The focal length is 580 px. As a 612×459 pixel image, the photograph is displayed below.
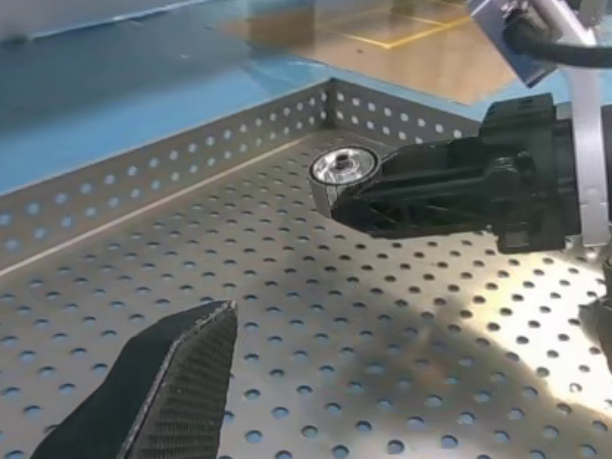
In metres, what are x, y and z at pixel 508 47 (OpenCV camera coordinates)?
(0.079, -0.071, 0.222)

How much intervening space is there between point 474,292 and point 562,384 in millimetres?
71

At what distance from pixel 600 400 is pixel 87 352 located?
22.8 centimetres

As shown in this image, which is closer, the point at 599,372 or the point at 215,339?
the point at 215,339

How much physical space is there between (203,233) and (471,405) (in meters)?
0.19

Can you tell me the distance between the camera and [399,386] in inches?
9.65

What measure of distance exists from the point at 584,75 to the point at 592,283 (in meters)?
0.14

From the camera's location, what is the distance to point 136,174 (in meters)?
0.35

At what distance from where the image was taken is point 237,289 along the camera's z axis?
11.87 inches

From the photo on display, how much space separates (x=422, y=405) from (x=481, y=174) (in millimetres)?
99

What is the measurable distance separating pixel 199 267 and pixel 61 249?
80 millimetres

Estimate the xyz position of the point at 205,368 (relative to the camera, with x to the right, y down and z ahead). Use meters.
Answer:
(-0.015, 0.021, 0.088)

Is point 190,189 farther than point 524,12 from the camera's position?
Yes

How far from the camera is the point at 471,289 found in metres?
0.30

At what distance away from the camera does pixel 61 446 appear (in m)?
0.06

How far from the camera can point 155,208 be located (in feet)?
1.21

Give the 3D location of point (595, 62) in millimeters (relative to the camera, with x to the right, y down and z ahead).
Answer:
(95, -55, 184)

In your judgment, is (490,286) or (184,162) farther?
(184,162)

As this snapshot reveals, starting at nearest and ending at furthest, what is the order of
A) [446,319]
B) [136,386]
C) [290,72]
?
[136,386], [446,319], [290,72]

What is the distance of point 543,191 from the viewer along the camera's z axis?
8.79 inches

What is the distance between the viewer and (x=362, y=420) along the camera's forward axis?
228 millimetres

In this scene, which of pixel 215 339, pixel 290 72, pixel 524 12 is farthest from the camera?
pixel 290 72

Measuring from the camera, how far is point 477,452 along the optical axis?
0.697 ft
